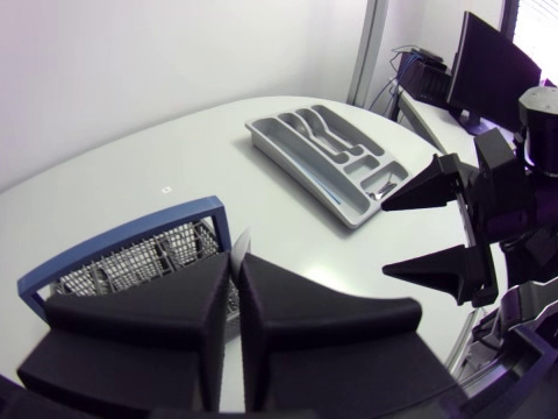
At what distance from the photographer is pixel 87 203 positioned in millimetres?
444

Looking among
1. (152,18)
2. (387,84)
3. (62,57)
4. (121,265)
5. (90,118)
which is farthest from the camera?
(387,84)

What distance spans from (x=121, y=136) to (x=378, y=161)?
0.685 metres

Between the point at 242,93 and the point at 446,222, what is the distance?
742 millimetres

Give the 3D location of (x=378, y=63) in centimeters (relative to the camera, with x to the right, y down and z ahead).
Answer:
(61.9, -82.4, 130.0)

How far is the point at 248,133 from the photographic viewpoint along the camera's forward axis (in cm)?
68.6

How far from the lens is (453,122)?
1.058m

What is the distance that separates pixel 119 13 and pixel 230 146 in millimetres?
440

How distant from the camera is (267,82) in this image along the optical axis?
87.3 centimetres

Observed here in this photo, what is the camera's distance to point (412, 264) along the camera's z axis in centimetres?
19.6

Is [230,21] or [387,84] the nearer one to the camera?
[230,21]

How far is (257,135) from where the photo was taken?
0.593 m

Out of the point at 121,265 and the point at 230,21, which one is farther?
the point at 230,21

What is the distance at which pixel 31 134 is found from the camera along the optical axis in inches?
16.01

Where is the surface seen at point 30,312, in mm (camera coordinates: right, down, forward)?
(-401, 190, 268)

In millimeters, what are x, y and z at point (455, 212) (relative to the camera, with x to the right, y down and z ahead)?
(480, 17, 598)

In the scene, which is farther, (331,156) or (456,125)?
(456,125)

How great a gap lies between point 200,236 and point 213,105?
1.996 feet

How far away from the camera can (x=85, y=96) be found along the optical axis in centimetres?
46.5

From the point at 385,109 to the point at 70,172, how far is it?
1603 mm

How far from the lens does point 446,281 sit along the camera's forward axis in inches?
7.21

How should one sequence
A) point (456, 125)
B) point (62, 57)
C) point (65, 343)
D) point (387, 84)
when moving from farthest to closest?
point (387, 84) → point (456, 125) → point (62, 57) → point (65, 343)

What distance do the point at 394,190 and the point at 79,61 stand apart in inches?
30.97
